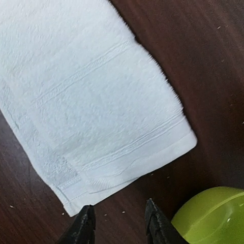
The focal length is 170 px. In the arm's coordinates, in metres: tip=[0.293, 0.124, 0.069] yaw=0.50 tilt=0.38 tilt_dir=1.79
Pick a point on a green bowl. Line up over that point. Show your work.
Green bowl: at (222, 216)
Where the gripper would land: (113, 179)
Offset right in the picture ≈ 0.123 m
Offset up in the picture ≈ -0.063 m
Picture right, in the arm's axes = (cos(yaw), sin(yaw)) = (cos(0.50), sin(0.50)) = (0.878, 0.479)
Picture up, in the arm's axes = (-sin(yaw), cos(yaw)) = (-0.479, 0.878)
Move = offset right * picture right + offset up * picture up = 0.123 * (0.878, 0.479) + (-0.063) * (-0.479, 0.878) = (0.138, 0.004) m
New position = tip + move = (0.293, 0.124) + (0.138, 0.004) = (0.431, 0.128) m
Distance to move = sqrt(0.138^2 + 0.004^2) = 0.138 m
Already lined up (within 0.02 m)? 0.138 >= 0.02, so no
